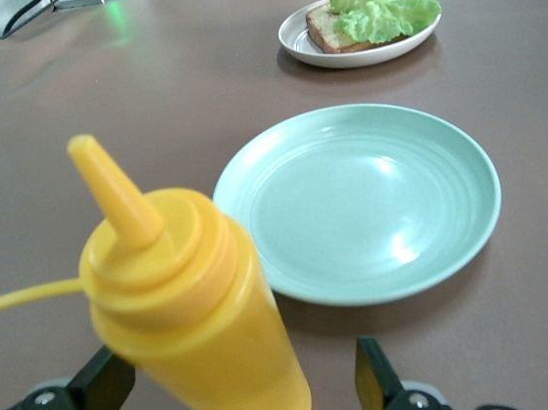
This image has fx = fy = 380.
[request] Suppose a haze effect is added that grows stronger toward the bottom of the picture; which of the yellow mustard bottle at (183, 305) or the lettuce leaf looks hazier?
[reply] The yellow mustard bottle.
[request] If a sheet slid horizontally across the camera's lens and covered the yellow mustard bottle at (183, 305) before the lettuce leaf, which side did it come in from, left or right?
[reply] Left.
[request] If the arm on the image's left takes whichever of the two is further left, which does it take, the lettuce leaf or the yellow mustard bottle at (183, 305)?
[reply] The yellow mustard bottle.
[request] A shout from the camera bounces off each object. Which of the yellow mustard bottle at (183, 305) or the lettuce leaf sends its echo back slower?
[reply] The lettuce leaf.
[request] Suppose the image were accidentally flipped left-to-right. On which side of centre would the mint-green plate at (364, 203) then be, left or right?
[reply] Left.
